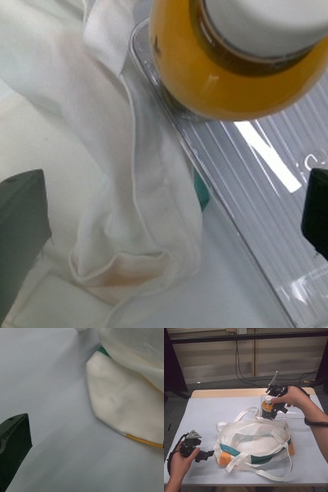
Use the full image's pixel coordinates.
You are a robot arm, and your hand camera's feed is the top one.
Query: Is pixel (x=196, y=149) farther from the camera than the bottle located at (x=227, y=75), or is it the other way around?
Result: Pixel (x=196, y=149).
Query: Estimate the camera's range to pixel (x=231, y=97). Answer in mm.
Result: Approx. 95mm.
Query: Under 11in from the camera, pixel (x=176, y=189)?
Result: Yes.
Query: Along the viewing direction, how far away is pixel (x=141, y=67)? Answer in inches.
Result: Approx. 5.9in.
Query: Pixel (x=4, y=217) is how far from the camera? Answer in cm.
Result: Approx. 6.9cm.
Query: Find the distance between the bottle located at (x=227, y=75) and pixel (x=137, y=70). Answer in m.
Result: Approx. 0.070m.
